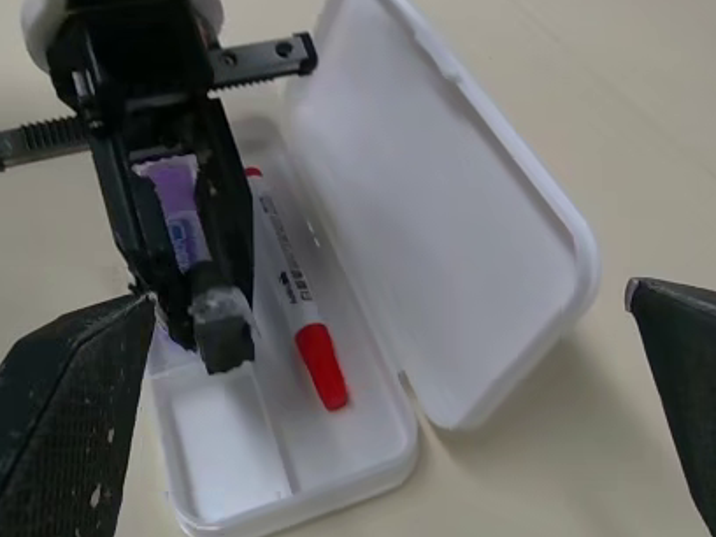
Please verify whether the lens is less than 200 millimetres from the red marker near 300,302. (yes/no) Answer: no
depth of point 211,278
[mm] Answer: roughly 207 millimetres
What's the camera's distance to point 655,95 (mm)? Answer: roughly 376 millimetres
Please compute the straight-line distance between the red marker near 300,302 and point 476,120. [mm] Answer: roughly 104 millimetres
